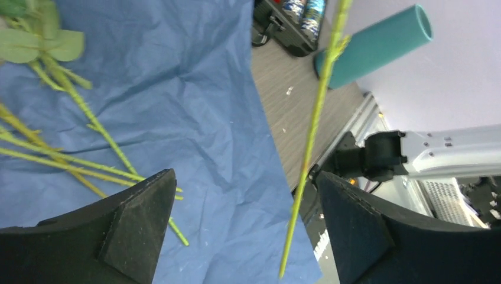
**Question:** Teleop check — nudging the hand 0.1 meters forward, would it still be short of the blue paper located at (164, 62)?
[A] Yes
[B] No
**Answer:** A

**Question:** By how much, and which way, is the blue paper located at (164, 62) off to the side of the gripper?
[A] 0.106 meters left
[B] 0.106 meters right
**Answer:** A

